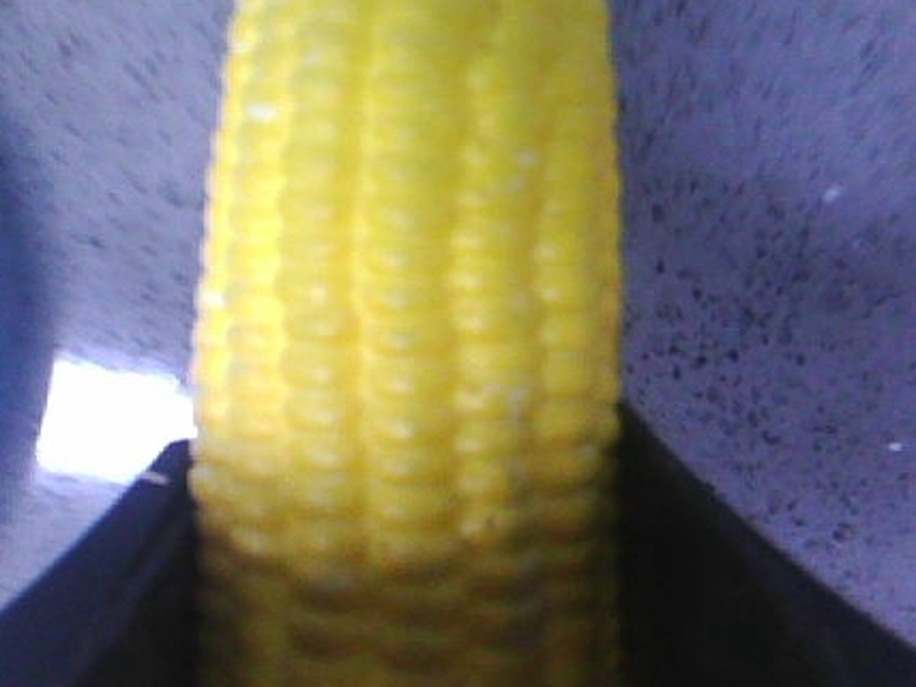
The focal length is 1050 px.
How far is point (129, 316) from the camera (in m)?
0.221
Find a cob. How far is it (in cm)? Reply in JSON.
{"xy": [404, 372], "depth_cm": 8.6}
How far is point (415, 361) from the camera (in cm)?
8.7
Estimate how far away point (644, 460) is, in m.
0.094
